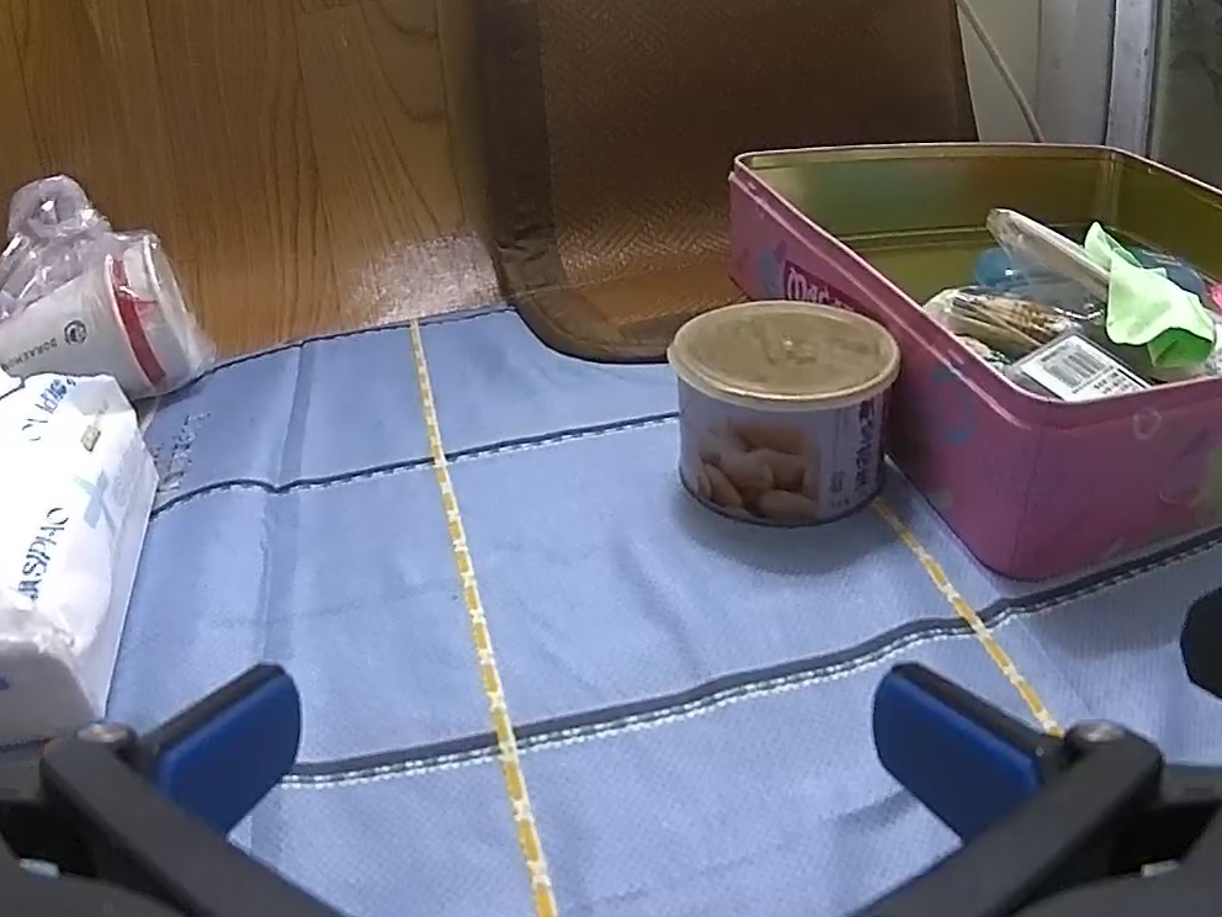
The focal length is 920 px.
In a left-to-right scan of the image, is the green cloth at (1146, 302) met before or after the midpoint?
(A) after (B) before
A

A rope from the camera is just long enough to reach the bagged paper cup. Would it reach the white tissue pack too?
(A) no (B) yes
B

